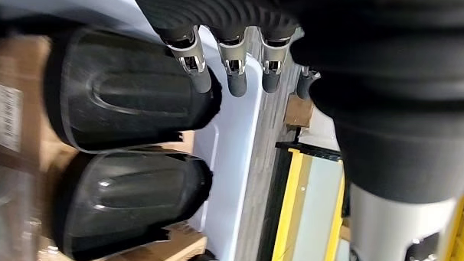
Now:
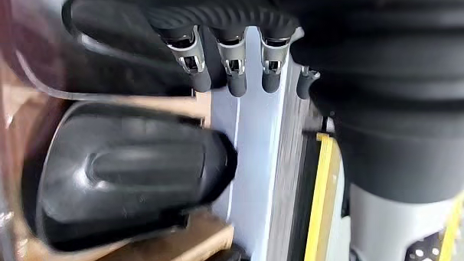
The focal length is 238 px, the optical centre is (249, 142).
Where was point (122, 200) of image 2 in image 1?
[119, 219]
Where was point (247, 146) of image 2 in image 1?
[221, 170]
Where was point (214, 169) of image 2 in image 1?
[192, 190]
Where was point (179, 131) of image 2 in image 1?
[166, 162]
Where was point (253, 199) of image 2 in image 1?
[224, 213]
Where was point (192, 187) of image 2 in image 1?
[173, 205]
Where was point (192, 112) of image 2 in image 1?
[177, 146]
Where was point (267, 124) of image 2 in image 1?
[238, 153]
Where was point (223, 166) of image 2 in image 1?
[200, 186]
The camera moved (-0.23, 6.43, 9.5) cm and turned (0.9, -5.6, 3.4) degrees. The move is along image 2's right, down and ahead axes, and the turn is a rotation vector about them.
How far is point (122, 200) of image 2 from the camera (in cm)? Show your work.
Same point in image 1: (119, 219)
Lens distortion: small
Corrected for the turn = (119, 219) rotated by (-0.9, 5.6, -3.4) degrees = (152, 226)
Parallax in x = 152 - 122 = 30 px
Pixels from centre = 152 - 249 = -97 px
Depth = (focal length × move right - pixels from centre × move ahead) / parallax = (238 × (-0.23) - (-97) × 9.5) / 30 = (-54.74 - (-921.5)) / 30 = 866.76 / 30 = 28.9 cm
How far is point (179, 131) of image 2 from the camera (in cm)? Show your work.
Same point in image 1: (166, 162)
Lens distortion: small
Corrected for the turn = (166, 162) rotated by (-0.9, 5.6, -3.4) degrees = (193, 169)
Parallax in y = 169 - 131 = 38 px
Pixels from centre = 169 - 142 = 27 px
Depth = (focal length × move down - pixels from centre × move ahead) / parallax = (238 × 6.43 - 27 × 9.5) / 38 = (1530.34 - 256.5) / 38 = 1273.84 / 38 = 33.5 cm
